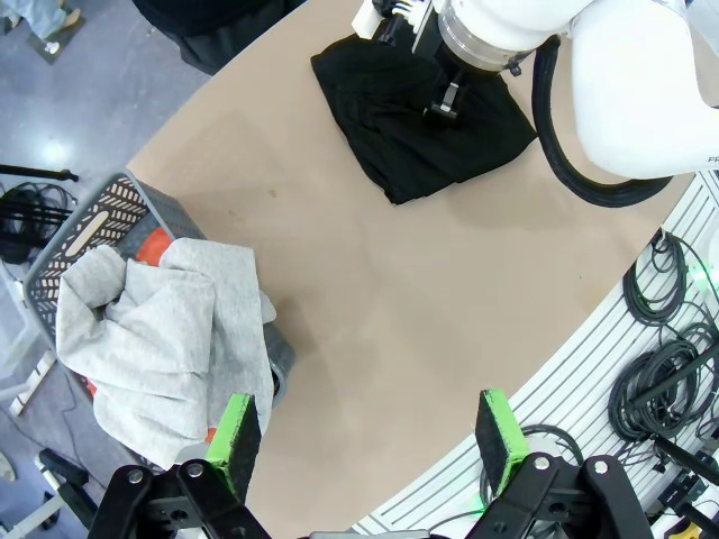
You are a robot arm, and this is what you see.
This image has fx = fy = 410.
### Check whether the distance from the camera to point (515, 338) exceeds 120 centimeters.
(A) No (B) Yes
(A) No

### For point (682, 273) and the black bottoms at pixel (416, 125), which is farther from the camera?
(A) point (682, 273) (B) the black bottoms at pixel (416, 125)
(A) point (682, 273)

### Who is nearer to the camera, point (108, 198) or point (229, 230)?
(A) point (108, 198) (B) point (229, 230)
(A) point (108, 198)

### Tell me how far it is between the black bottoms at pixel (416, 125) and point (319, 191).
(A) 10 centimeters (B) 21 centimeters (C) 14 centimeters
(C) 14 centimeters

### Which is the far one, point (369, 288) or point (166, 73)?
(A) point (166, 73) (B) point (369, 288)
(A) point (166, 73)

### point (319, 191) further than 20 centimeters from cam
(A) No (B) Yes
(B) Yes

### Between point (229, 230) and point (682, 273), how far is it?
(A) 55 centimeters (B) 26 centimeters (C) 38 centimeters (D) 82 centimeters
(D) 82 centimeters

